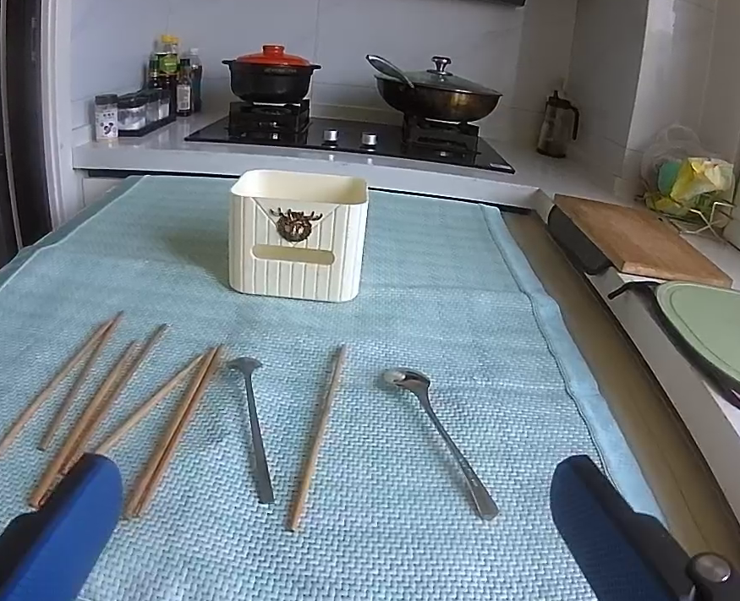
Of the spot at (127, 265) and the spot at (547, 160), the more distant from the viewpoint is the spot at (547, 160).
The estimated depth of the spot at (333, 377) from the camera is 48.9 centimetres.
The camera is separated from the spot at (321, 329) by 57.3 centimetres.
